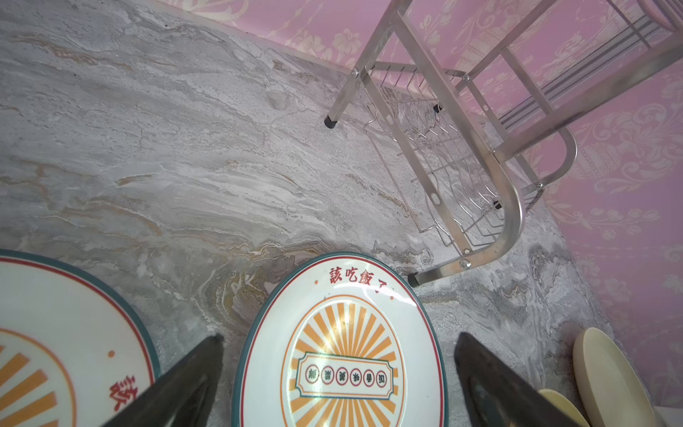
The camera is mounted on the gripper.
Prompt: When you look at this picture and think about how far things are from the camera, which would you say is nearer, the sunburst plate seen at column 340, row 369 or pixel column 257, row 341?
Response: Pretty sure it's pixel column 257, row 341.

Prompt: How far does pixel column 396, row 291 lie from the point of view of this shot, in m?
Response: The camera is 0.265 m from pixel column 396, row 291.

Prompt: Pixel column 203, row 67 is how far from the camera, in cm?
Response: It's roughly 27.6 cm from the lens.

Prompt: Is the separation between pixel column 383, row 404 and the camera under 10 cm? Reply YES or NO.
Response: NO

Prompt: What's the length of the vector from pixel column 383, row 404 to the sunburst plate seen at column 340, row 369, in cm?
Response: Around 5.3 cm, point to point.

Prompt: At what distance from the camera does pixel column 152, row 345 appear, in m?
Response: It's 0.149 m away.

